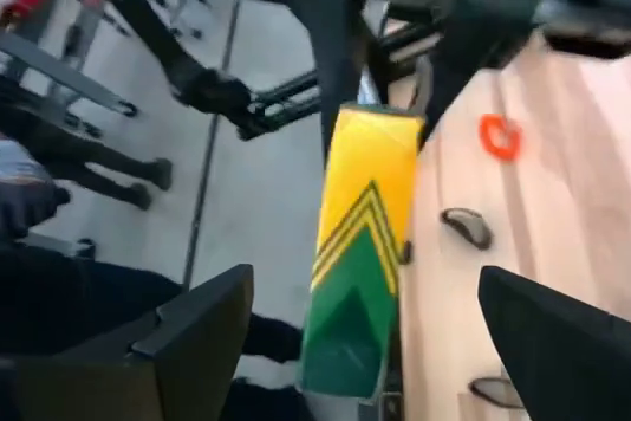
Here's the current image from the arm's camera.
How far in front of the tool tip does the yellow-green box at x=360, y=238 sit along the approach axis, ignoring sideways offset (inches)? Answer: 0.6 inches
